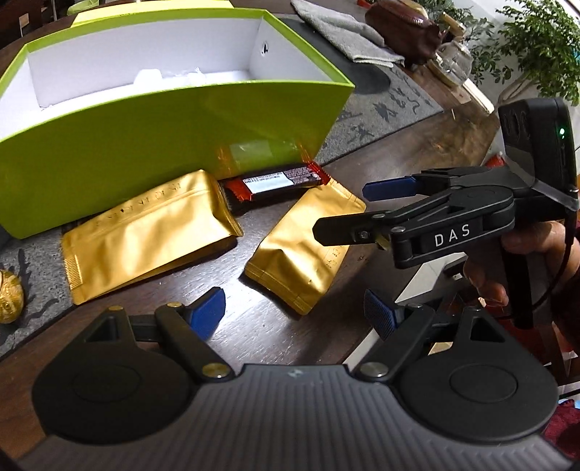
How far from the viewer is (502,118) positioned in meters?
0.149

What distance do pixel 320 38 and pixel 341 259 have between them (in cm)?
49.5

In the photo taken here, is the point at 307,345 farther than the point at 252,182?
No

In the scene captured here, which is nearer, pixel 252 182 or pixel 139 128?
pixel 139 128

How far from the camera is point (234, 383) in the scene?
0.177 ft

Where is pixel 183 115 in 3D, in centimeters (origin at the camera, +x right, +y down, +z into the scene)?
(-6.5, -6.5, 13.8)

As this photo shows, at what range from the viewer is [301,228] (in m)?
0.193

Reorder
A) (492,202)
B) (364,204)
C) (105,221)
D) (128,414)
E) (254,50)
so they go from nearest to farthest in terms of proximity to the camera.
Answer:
(128,414) < (492,202) < (105,221) < (364,204) < (254,50)

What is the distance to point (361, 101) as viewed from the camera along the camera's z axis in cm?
36.7

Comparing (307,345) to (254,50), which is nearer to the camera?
(307,345)

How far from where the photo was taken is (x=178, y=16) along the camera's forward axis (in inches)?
7.72

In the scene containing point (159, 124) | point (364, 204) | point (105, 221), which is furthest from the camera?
point (364, 204)

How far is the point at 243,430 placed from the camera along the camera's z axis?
0.125 feet

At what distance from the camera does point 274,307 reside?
0.187m

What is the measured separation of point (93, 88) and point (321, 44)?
0.420 meters

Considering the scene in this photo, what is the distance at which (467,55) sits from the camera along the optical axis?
569 mm

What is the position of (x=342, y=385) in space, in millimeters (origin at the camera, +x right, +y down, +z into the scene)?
(11, 36, 54)

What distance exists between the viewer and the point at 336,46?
45.2 cm

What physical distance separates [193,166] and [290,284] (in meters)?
0.108

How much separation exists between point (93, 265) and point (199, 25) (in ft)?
0.849

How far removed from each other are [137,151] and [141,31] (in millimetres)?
174

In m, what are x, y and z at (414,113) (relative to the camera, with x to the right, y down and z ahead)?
(0.215, -0.206, 0.422)

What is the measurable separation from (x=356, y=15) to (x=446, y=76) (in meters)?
0.357
